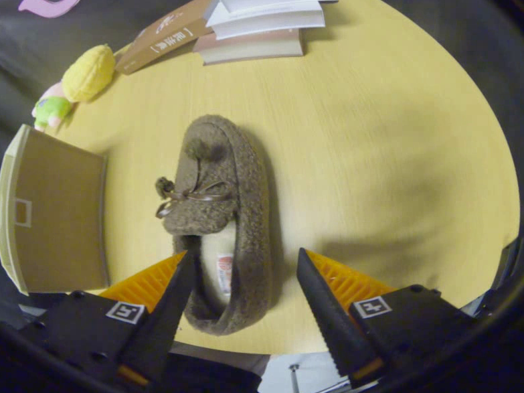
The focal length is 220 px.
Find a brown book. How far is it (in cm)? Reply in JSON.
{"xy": [177, 28], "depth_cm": 28.7}
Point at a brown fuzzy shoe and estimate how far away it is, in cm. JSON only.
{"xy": [213, 212], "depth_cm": 15.6}
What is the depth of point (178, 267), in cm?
11.8
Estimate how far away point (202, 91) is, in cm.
30.9
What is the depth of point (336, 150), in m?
0.211
